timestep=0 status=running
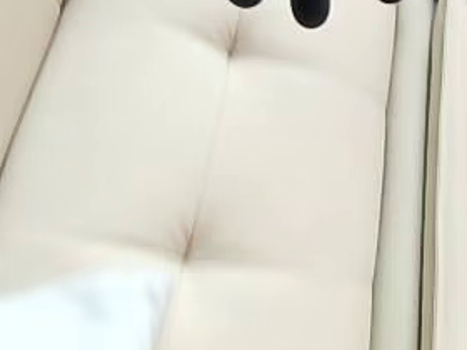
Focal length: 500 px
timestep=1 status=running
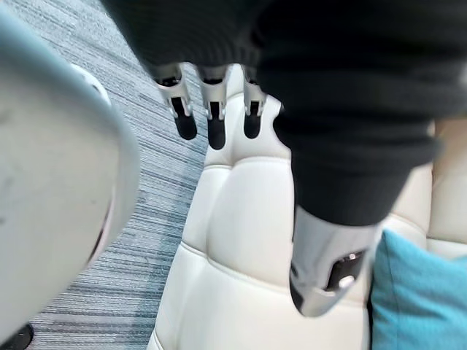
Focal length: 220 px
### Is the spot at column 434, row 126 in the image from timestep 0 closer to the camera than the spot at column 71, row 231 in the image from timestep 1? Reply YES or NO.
NO

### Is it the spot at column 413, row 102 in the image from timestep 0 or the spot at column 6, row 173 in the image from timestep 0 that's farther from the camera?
The spot at column 413, row 102 in the image from timestep 0

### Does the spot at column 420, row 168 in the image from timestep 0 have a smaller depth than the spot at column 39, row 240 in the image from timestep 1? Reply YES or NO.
NO

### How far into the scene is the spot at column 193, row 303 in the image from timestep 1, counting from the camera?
38.8 cm

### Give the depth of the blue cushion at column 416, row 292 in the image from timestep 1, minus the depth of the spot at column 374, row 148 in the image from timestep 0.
-23.1 cm

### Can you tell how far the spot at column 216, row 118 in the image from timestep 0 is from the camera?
54.5 cm

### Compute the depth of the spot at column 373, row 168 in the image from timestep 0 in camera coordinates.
56.7 cm

